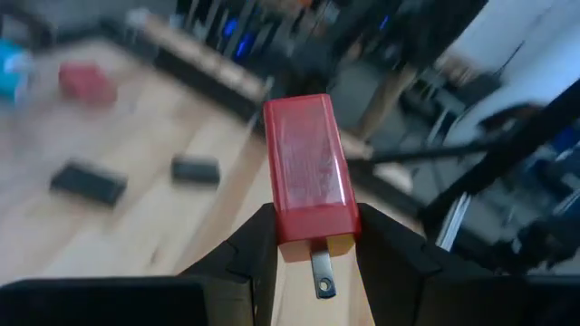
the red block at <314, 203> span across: 1.0 in
